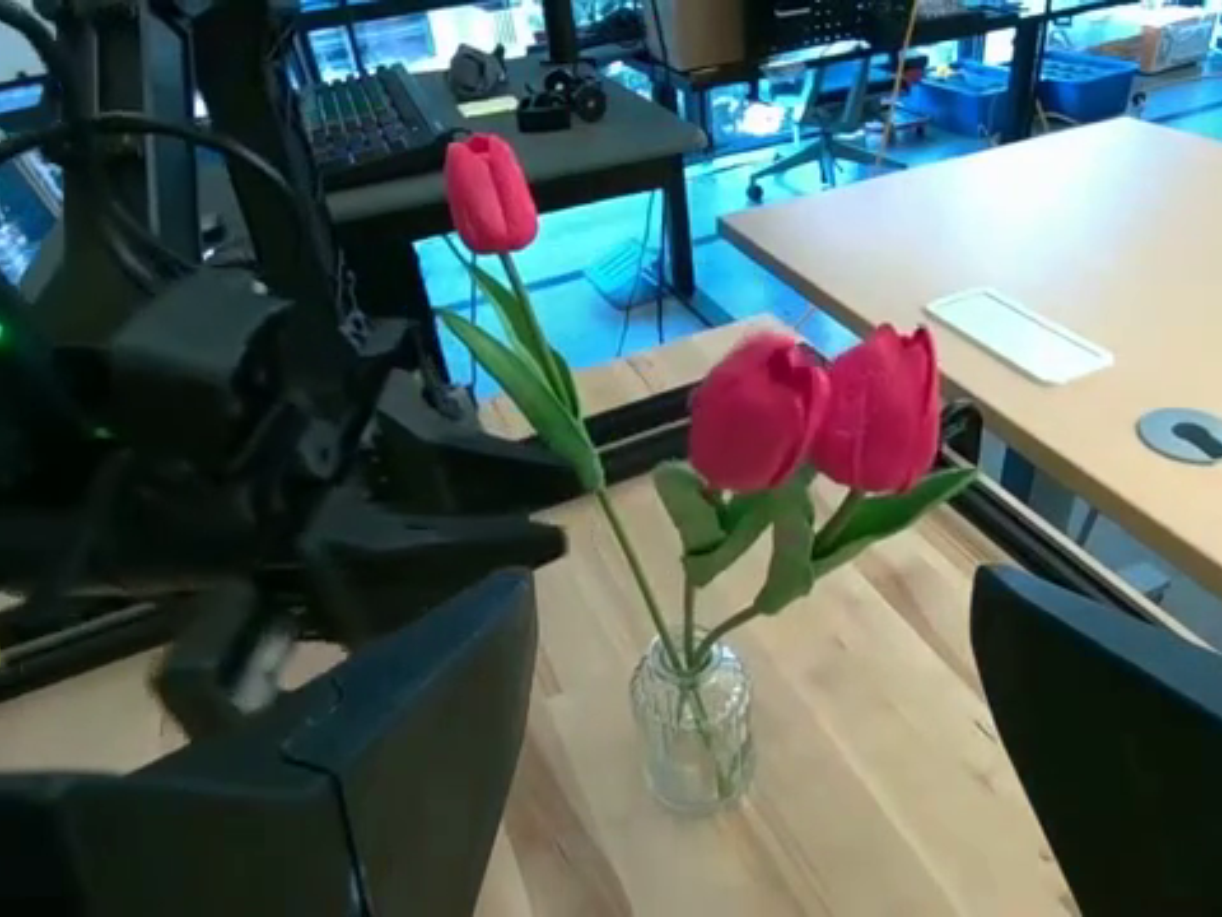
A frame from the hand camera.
(1) Which side of the green leaf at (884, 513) would you tap to send it away from the middle of the picture, right or left?
Solution: Left.
(2) To spot the green leaf near the end of an edge-to-edge sweep of the photo, should the sweep begin at the right or left edge?
Solution: Left.
